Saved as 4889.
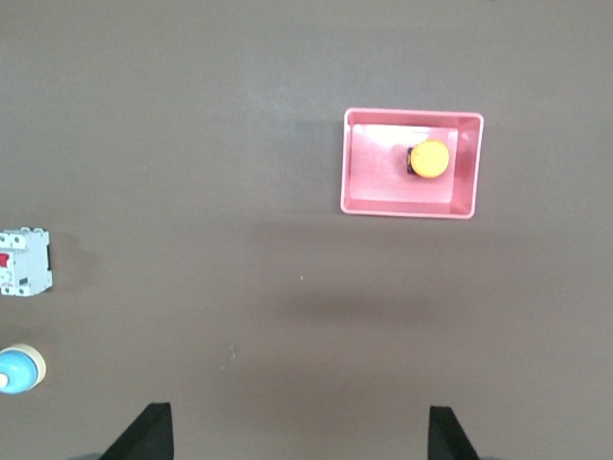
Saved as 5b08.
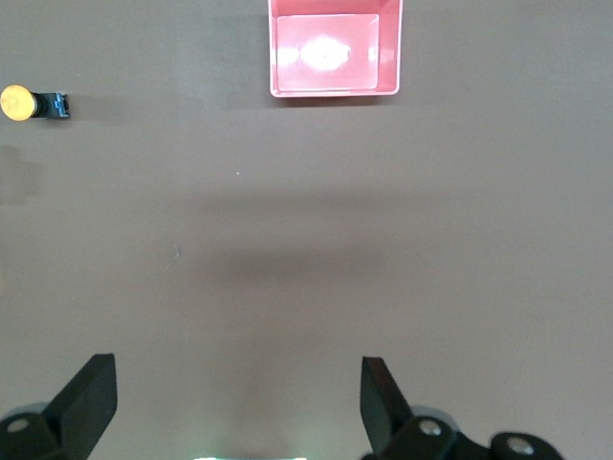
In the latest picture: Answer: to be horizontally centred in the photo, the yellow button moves right.
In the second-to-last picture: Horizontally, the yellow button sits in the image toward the right.
